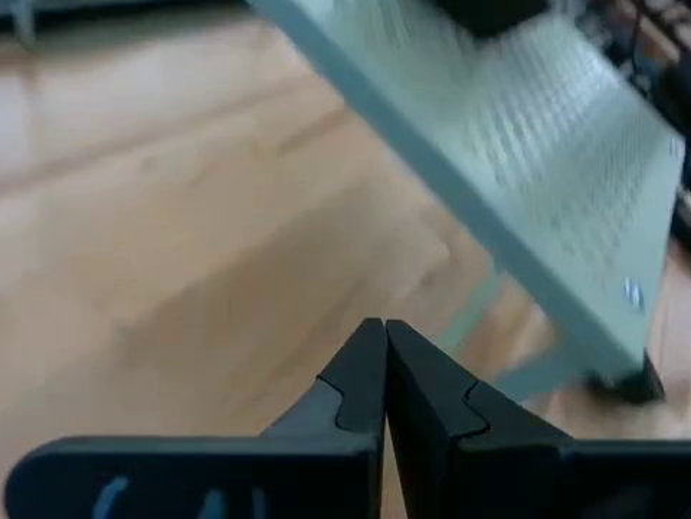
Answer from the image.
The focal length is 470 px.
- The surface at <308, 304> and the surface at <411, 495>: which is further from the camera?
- The surface at <308, 304>.
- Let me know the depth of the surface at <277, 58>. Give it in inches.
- 15.4 in.
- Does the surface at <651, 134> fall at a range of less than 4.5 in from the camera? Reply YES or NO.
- NO.
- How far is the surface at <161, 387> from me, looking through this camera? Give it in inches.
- 8.5 in.
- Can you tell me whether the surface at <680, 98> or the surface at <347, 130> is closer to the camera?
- The surface at <347, 130>.
